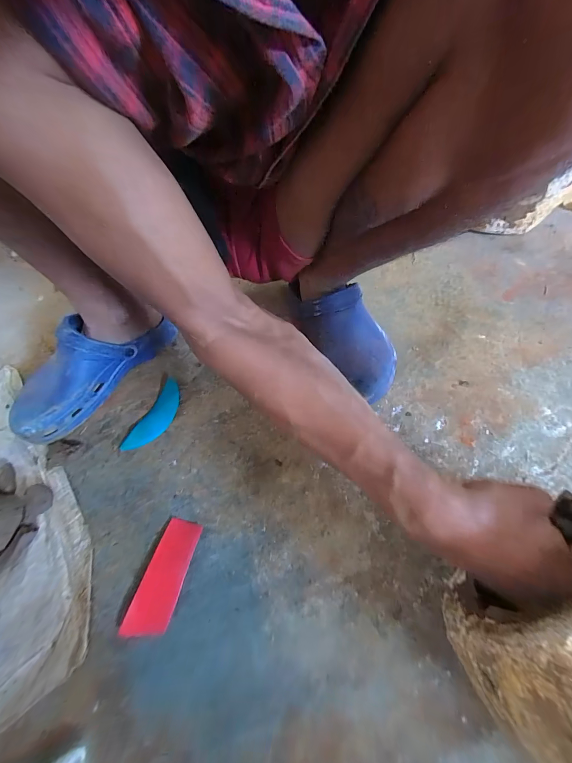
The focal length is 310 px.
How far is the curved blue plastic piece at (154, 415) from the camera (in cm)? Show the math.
Edge pixels: (174, 378), (122, 451)
Actual size ~ 13.2 cm
Size in the image = sqrt((174 - 122)**2 + (451 - 378)**2) = 90 px
Distance from the camera = focal length * actual size / size in the image = 310 * 13.2 / 90 = 45.5 cm
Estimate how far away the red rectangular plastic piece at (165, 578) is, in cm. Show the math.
Edge pixels: (191, 521), (137, 637)
Actual size ~ 14.0 cm
Size in the image = sqrt((191 - 137)**2 + (637 - 521)**2) = 128 px
Distance from the camera = focal length * actual size / size in the image = 310 * 14.0 / 128 = 33.9 cm
